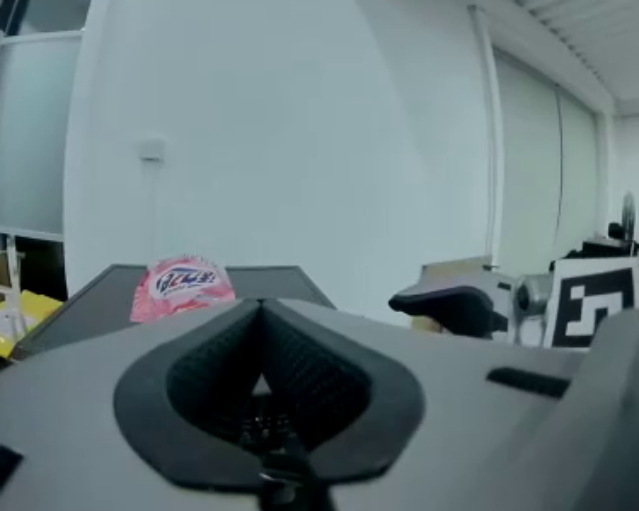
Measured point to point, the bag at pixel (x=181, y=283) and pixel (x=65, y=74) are 1.441 m apart.
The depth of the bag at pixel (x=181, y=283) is 0.516 m.
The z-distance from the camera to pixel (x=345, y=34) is 0.938 m.
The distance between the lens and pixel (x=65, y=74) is 0.706 m.
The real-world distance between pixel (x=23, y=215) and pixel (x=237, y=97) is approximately 1.409 m.
